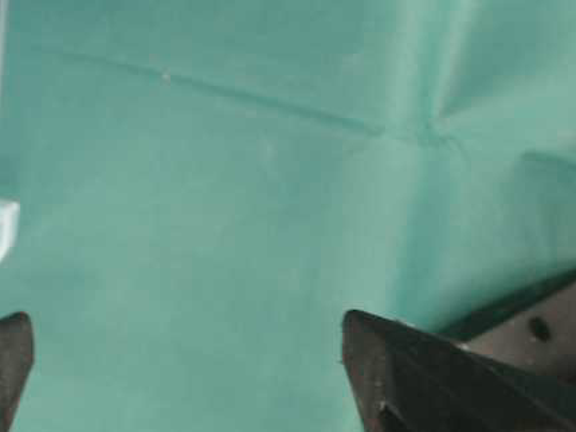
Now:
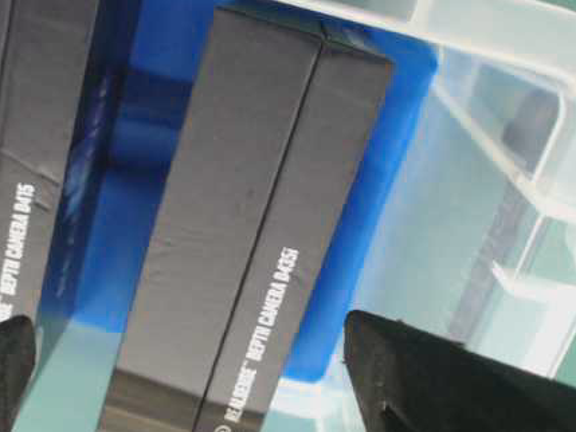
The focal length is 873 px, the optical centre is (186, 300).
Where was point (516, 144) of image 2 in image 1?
out of view
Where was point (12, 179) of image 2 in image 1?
out of view
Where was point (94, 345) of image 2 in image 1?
out of view
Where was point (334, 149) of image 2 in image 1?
out of view
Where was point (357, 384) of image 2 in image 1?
on the gripper
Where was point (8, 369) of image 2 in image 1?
on the gripper
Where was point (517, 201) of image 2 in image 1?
out of view
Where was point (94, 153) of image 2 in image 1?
out of view
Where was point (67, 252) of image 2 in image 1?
out of view
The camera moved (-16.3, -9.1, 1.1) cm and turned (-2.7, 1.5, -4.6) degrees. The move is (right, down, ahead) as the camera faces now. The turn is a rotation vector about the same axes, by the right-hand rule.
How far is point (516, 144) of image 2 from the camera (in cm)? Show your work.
Match in image 1: out of view, so can't triangulate
Depth ≈ 22.2 cm
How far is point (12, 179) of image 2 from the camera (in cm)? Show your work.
Match in image 1: out of view, so can't triangulate
Depth ≈ 26.0 cm
